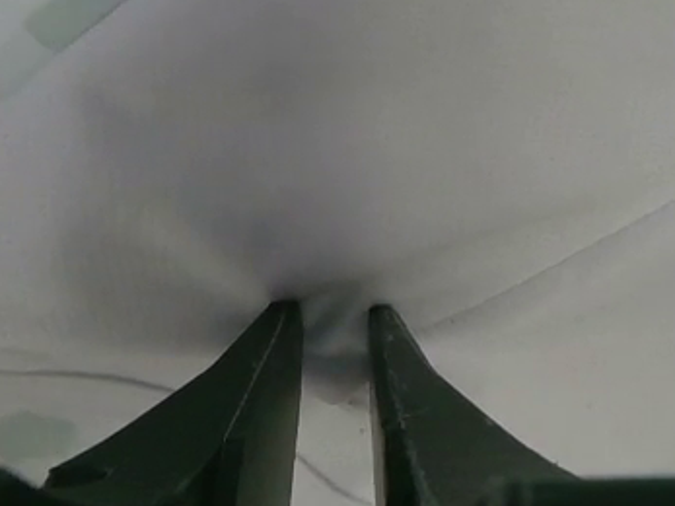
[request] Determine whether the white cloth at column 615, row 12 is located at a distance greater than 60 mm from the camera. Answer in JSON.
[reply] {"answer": true}
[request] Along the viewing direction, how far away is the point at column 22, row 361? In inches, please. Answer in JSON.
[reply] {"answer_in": 6.2}
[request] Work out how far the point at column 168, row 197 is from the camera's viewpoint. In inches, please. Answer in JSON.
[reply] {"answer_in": 5.2}
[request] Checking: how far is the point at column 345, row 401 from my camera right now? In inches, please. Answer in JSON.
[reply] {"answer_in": 6.5}
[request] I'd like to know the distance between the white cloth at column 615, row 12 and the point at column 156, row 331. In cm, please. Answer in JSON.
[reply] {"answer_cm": 10.1}
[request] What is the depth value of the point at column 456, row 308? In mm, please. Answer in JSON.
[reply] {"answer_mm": 150}
